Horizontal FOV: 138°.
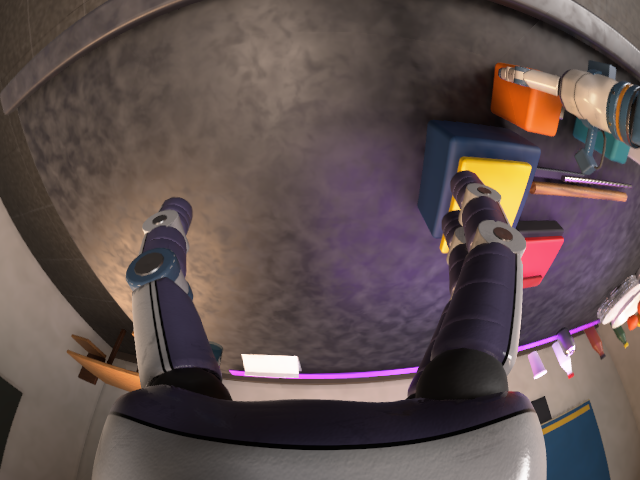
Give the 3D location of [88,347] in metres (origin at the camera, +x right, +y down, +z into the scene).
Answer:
(-2.609, 1.211, 2.006)

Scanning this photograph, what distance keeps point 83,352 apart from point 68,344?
0.301m

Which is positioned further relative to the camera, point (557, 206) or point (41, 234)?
point (41, 234)

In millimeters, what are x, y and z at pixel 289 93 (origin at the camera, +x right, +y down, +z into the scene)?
(-40, -193, 312)

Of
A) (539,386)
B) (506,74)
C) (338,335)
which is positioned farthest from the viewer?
(539,386)

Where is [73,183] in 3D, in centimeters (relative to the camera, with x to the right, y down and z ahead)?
(-52.1, -11.9, 38.0)

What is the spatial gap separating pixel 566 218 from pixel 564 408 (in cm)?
377.7

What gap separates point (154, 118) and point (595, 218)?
0.966 meters

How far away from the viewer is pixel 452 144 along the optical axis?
264 mm

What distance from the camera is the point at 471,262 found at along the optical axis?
2.53 inches

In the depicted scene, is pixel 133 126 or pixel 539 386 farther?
pixel 539 386

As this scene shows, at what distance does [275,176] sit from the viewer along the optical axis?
0.390 metres

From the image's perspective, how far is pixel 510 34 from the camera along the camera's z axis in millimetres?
226

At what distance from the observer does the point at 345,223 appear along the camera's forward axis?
0.444 m

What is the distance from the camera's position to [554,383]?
221.4 cm

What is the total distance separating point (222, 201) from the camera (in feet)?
1.372

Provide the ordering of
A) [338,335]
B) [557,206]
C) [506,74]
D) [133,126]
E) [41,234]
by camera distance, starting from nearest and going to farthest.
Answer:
1. [506,74]
2. [133,126]
3. [557,206]
4. [338,335]
5. [41,234]

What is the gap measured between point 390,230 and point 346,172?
0.136m

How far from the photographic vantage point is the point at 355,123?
33.7 cm

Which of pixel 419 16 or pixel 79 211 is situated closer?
pixel 419 16

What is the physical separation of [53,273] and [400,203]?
358.1 centimetres

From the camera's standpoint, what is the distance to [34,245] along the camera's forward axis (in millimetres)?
1676

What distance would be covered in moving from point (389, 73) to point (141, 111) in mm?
367
